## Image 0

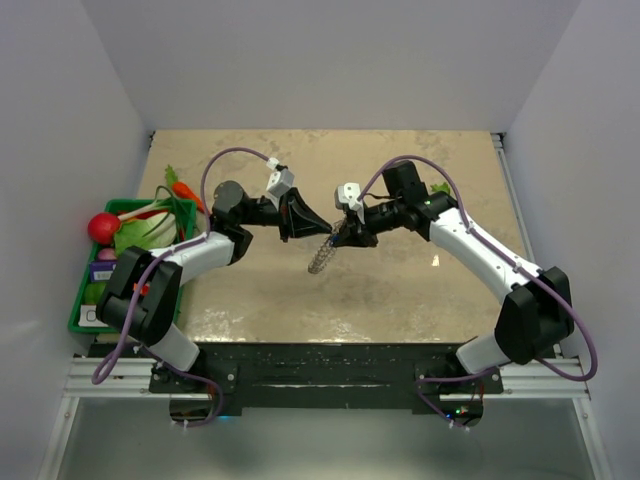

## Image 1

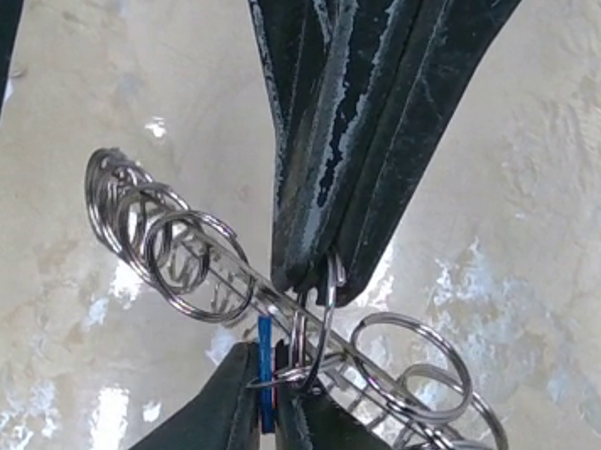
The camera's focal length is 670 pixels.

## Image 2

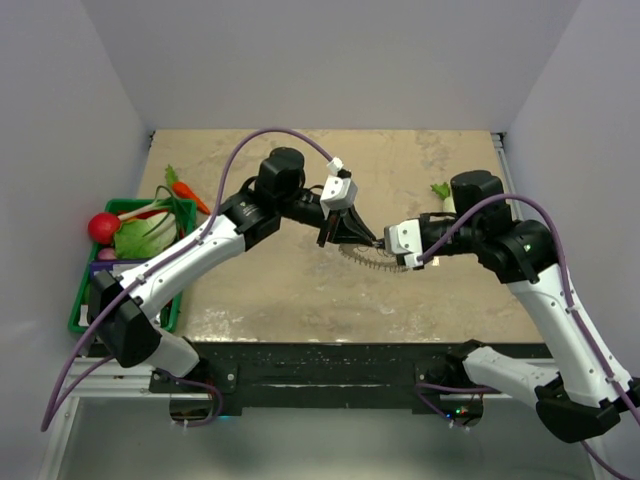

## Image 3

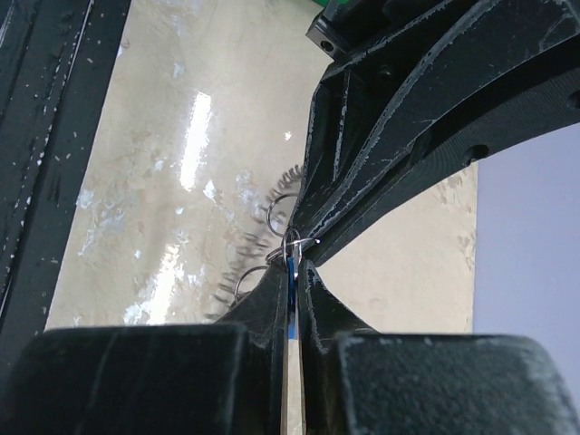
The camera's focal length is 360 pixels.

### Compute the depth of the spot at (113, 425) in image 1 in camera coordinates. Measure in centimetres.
32.0 cm

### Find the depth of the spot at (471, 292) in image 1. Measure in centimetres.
34.9 cm

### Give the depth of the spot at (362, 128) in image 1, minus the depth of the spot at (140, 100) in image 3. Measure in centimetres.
-33.8 cm

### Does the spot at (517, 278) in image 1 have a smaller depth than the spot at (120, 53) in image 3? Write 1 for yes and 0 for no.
1

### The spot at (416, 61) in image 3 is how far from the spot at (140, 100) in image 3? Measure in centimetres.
39.5 cm

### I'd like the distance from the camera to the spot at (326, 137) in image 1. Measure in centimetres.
9.3 cm

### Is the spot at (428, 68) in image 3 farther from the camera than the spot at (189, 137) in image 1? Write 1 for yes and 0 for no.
0

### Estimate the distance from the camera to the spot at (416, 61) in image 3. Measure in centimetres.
12.5 cm

